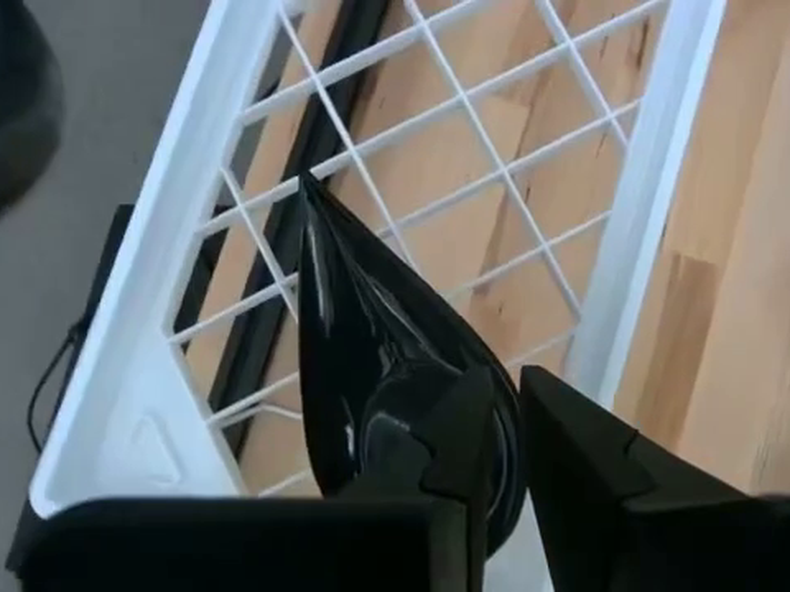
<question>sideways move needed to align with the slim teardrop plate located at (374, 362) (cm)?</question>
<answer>left 3.0</answer>
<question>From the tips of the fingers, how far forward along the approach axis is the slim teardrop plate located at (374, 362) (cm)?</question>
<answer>1.8</answer>
